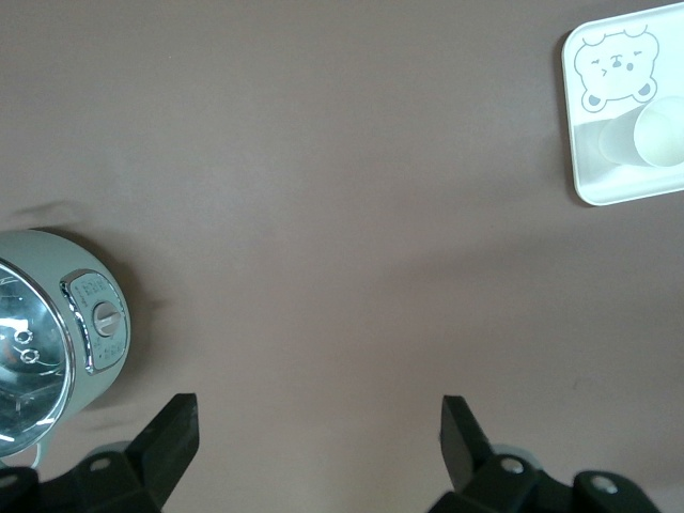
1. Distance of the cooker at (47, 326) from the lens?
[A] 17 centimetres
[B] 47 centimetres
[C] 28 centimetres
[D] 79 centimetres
[B] 47 centimetres
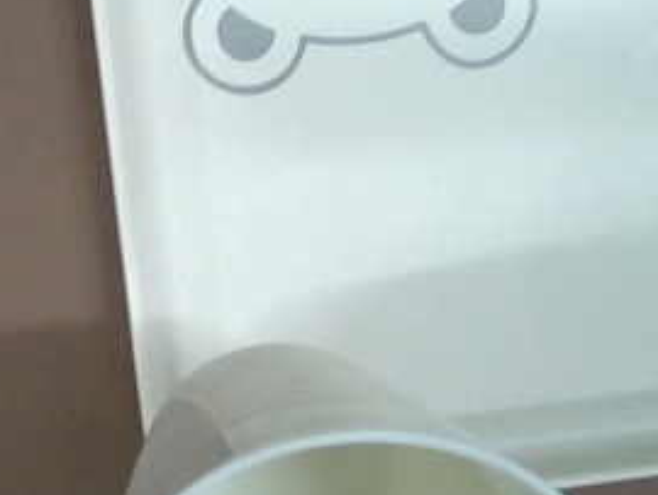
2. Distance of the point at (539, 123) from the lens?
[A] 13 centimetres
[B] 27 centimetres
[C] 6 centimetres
[B] 27 centimetres
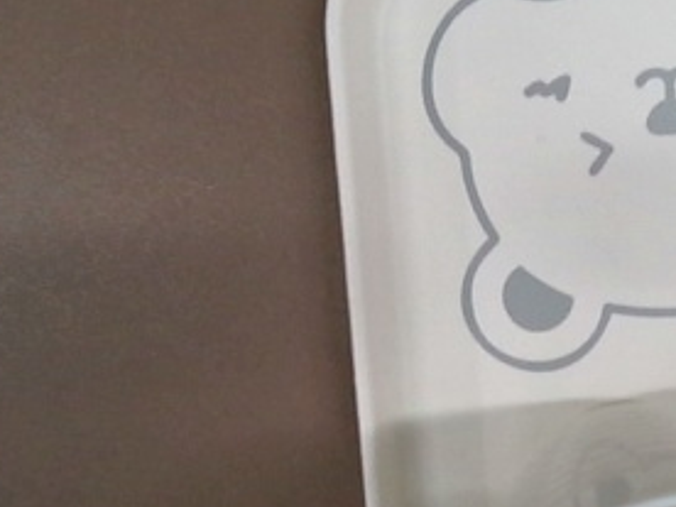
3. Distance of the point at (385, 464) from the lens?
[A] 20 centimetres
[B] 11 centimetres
[A] 20 centimetres
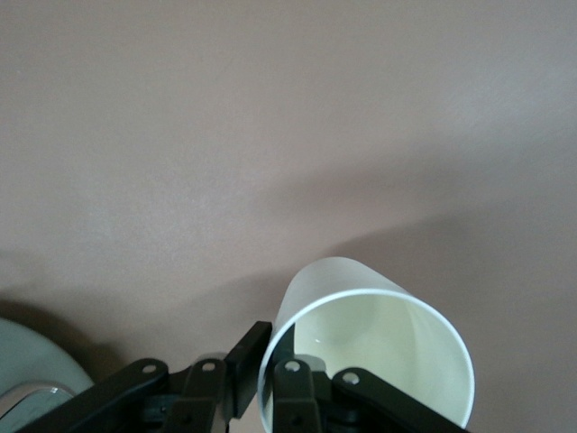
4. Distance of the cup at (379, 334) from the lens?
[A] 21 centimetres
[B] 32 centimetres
[A] 21 centimetres
